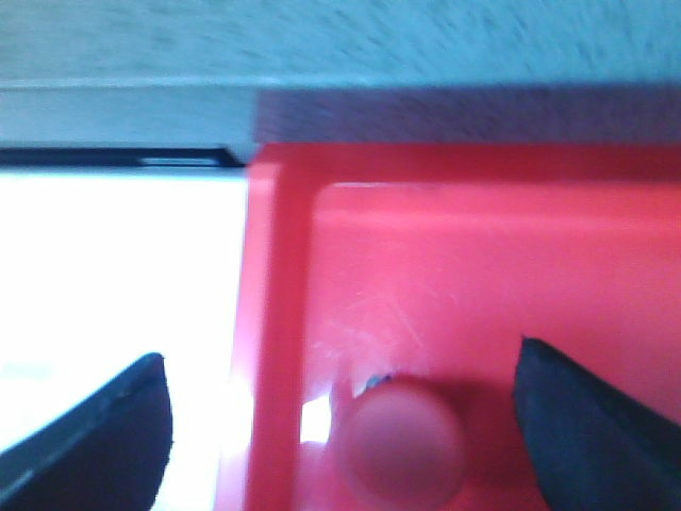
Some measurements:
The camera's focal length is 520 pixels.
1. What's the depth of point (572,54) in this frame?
5.9 inches
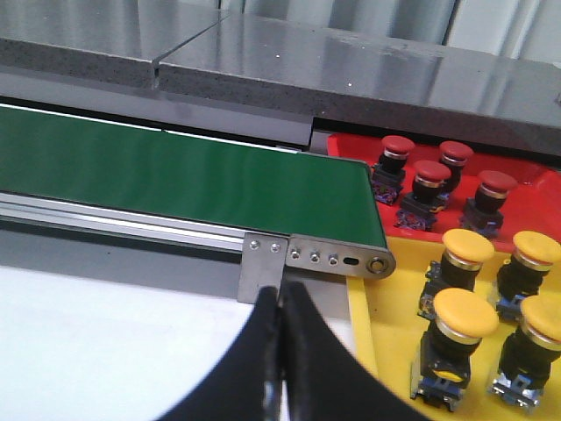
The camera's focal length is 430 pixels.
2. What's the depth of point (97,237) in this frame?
15.8 inches
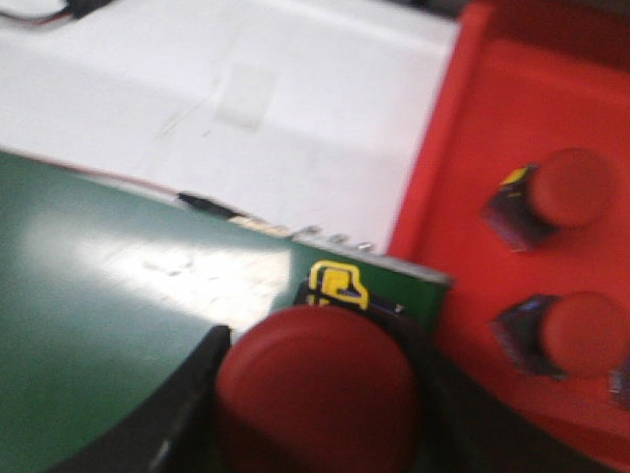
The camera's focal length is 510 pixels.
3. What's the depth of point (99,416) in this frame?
8.9 inches
